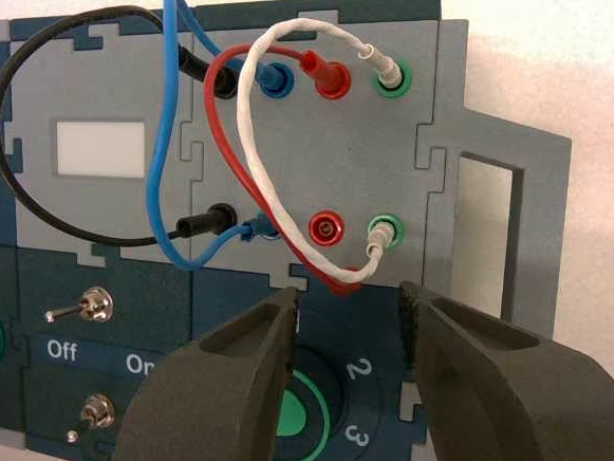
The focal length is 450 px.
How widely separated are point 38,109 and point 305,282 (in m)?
0.153

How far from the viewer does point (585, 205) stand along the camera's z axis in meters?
0.224

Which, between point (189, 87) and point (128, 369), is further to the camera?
point (128, 369)

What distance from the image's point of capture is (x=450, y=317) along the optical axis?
10.8cm

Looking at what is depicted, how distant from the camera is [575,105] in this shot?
220 mm

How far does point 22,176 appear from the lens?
22.3cm

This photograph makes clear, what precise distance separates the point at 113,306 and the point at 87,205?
4.9cm

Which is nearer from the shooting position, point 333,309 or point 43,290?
point 333,309

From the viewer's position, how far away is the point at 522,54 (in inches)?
8.85

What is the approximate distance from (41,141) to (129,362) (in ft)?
0.371

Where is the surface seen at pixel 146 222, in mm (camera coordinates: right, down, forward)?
(-72, -4, 204)

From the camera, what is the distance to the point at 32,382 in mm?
237

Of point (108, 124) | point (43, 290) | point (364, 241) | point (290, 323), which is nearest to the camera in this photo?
point (290, 323)

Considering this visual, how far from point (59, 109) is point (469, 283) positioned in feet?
0.735

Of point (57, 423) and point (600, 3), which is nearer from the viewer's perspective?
point (600, 3)

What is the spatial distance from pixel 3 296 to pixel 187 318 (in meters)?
0.107

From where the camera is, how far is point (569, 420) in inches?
2.76

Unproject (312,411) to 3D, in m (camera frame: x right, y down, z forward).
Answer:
(0.002, 0.067, 0.167)

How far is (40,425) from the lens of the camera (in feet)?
0.783

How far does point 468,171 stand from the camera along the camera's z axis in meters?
0.237

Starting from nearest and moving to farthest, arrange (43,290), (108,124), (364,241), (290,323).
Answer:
(290,323) < (364,241) < (108,124) < (43,290)

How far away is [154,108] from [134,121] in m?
0.012

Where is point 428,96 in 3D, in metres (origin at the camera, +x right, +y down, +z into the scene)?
(0.044, -0.049, 0.161)
